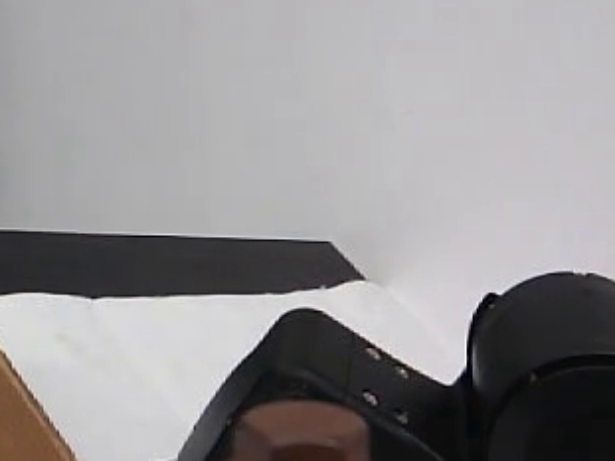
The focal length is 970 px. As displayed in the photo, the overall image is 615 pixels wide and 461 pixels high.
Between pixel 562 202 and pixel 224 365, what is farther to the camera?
pixel 562 202

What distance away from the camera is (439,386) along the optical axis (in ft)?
1.05

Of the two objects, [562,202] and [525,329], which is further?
[562,202]

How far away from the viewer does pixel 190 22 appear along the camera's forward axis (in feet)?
3.53

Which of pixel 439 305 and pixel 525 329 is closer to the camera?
pixel 525 329

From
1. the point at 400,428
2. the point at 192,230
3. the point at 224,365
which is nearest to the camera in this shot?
the point at 400,428

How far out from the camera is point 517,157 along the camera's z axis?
2.829ft

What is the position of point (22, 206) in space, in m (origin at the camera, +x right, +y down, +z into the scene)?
(-0.364, -0.030, 1.243)

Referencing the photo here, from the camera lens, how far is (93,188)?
116.9 centimetres

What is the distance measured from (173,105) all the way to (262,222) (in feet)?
0.58

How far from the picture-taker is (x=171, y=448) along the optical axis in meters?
0.57

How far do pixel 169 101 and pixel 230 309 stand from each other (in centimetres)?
41.1

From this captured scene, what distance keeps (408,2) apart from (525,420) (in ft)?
2.29

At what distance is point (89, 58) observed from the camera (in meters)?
1.17

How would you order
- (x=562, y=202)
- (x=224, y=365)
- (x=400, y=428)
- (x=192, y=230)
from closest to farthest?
(x=400, y=428), (x=224, y=365), (x=562, y=202), (x=192, y=230)

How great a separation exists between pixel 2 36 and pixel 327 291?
2.076 feet

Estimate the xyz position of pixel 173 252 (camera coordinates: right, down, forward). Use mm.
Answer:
(-108, 17, 779)

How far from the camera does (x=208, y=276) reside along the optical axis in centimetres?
77.9

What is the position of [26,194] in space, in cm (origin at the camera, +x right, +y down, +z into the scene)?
(-35.7, -4.5, 123.8)

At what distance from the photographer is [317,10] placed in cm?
97.8

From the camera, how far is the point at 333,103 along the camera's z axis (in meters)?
0.97

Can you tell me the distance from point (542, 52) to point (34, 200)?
675mm

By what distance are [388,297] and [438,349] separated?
0.235 ft
